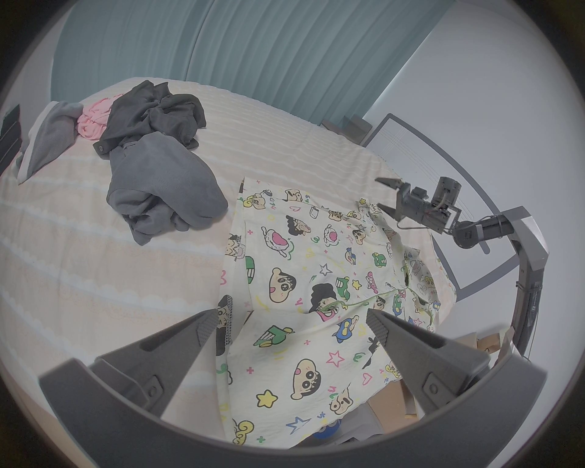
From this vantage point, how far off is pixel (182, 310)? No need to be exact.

6 inches

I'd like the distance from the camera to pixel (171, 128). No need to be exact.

9 inches

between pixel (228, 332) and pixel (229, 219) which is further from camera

pixel (229, 219)

